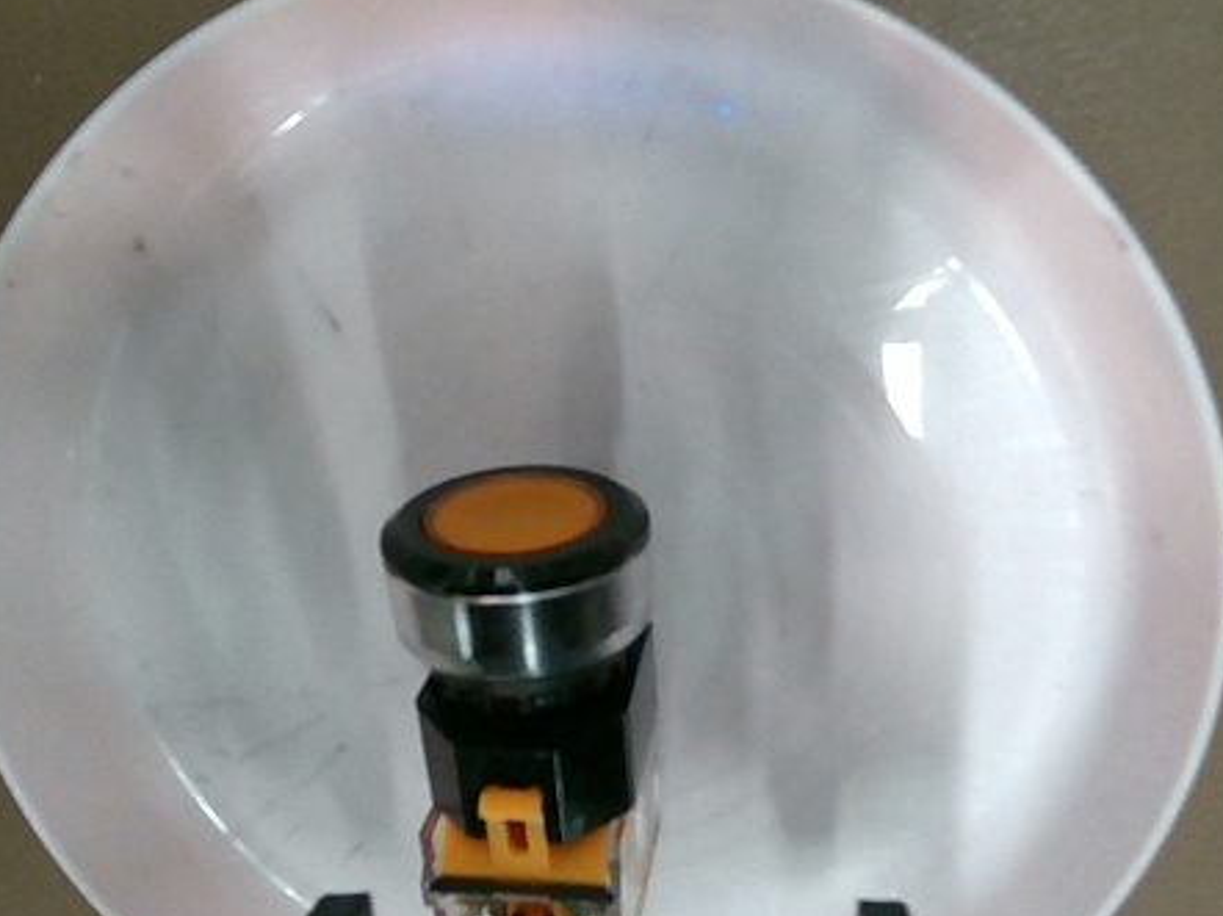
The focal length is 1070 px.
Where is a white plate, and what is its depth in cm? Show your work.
Location: (640, 208)
Edges: (13, 219), (1157, 839)
Size in pixels = √((1157 − 13)² + (839 − 219)²) = 1301 px
Physical size ≈ 18.2 cm
Depth = focal length × physical size ÷ size in pixels = 1070 × 18.2 ÷ 1301 = 15.0 cm
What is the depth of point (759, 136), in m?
0.14
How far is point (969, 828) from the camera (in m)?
0.17
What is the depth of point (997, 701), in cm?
16.7
